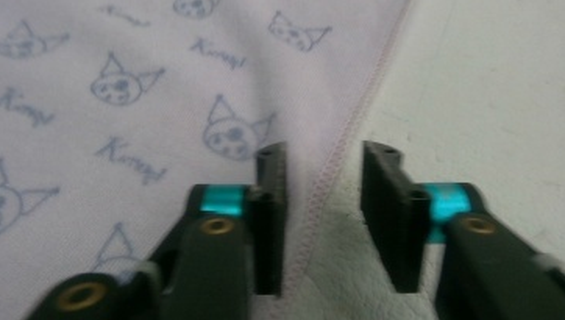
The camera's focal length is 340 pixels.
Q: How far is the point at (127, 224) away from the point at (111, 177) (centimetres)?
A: Straight line: 2.0 cm.
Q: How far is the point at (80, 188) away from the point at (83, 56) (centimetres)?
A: Straight line: 6.8 cm.
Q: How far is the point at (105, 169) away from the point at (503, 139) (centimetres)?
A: Straight line: 14.9 cm.
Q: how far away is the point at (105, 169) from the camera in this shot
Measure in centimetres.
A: Approximately 12.3 cm.
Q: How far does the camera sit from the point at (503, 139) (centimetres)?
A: That's 12.7 cm.
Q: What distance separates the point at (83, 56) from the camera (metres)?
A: It's about 0.153 m away.
